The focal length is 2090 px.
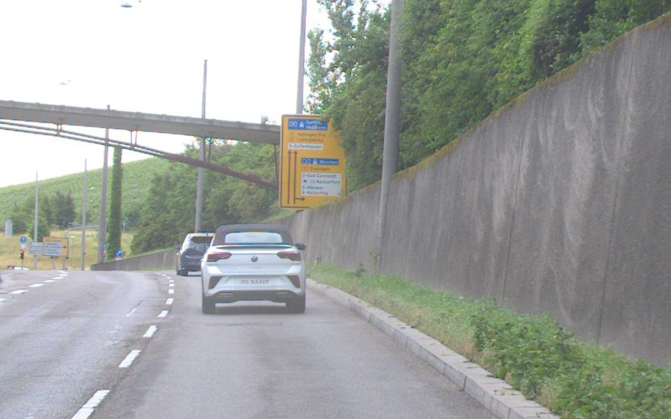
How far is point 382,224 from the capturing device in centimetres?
5496

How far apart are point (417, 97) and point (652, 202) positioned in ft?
97.1

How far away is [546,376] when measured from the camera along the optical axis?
16.5 metres

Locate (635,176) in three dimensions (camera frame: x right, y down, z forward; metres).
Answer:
(3.02, -0.33, 21.05)

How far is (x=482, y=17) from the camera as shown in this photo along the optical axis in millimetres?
45028

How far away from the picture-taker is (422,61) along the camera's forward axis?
53.3 m

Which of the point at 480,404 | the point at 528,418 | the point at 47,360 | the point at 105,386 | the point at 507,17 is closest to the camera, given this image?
the point at 528,418

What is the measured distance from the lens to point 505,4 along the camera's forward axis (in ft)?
136

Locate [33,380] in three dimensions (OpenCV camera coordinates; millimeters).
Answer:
(-2954, 1666, 20521)

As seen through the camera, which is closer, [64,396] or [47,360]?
[64,396]

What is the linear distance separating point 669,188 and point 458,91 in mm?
25744

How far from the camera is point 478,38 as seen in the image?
145ft

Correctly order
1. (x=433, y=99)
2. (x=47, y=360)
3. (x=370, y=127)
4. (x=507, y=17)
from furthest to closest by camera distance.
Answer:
(x=370, y=127)
(x=433, y=99)
(x=507, y=17)
(x=47, y=360)

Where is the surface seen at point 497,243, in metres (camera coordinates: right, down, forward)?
(2.49, 0.52, 31.99)

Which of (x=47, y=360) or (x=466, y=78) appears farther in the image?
(x=466, y=78)

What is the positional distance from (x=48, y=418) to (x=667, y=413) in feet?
19.2

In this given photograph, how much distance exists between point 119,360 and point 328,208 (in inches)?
2068

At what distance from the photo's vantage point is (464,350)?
918 inches

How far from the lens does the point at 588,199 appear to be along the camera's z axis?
78.2 feet

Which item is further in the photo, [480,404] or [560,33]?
[560,33]

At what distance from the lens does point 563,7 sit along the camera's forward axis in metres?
34.8

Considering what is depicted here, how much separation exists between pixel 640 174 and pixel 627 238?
71 centimetres

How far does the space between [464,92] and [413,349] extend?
20.0 m
